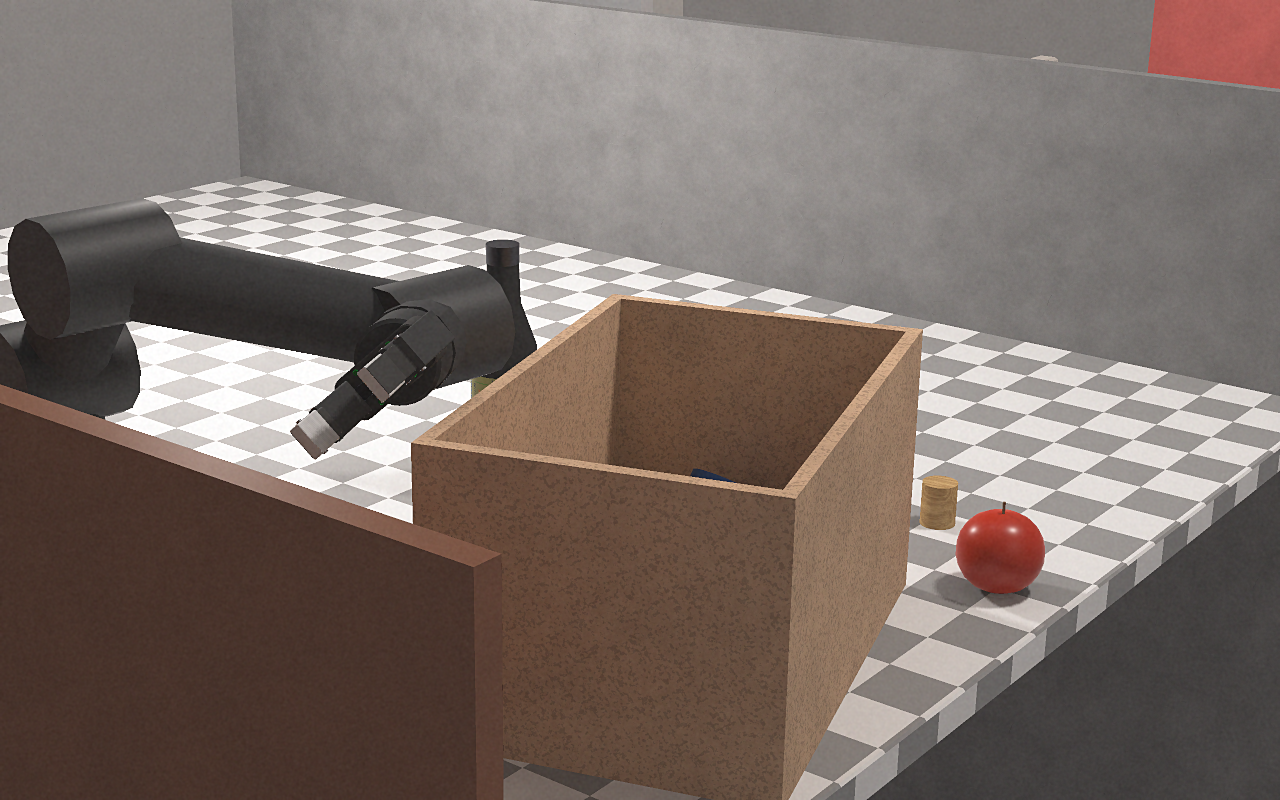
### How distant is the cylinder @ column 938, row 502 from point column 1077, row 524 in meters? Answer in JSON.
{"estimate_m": 0.13}

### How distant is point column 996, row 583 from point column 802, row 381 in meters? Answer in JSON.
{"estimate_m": 0.22}

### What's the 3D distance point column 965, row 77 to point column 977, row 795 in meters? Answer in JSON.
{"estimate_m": 0.90}

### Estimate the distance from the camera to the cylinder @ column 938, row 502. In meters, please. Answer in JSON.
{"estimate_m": 1.69}

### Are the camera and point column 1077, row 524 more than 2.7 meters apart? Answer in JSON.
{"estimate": false}

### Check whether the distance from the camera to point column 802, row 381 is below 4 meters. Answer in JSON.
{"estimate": true}

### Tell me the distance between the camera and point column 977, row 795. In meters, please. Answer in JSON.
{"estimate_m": 2.44}

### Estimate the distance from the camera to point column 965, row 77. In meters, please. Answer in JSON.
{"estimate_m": 2.19}

